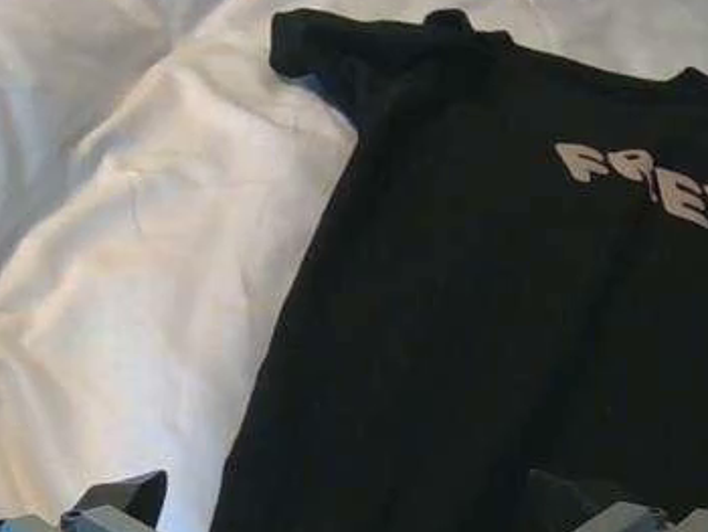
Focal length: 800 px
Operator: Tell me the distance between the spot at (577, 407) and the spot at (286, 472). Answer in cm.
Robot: 13.2
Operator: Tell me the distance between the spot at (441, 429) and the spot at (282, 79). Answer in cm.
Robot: 34.1
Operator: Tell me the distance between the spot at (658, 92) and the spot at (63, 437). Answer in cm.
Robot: 54.9
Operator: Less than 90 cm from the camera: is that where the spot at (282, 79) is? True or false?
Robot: true
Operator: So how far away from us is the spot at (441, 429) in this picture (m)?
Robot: 0.313
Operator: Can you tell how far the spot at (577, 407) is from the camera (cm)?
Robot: 34.1
